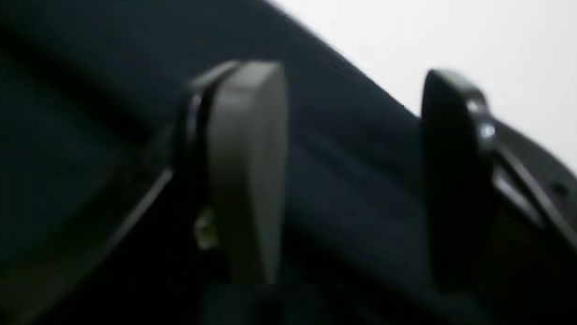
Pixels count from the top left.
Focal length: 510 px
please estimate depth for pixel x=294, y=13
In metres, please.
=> 0.28 metres
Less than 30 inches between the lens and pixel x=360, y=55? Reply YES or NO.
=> YES
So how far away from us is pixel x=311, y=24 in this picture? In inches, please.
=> 11 inches
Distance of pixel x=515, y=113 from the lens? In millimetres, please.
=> 305 millimetres
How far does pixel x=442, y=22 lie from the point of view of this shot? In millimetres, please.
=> 312 millimetres
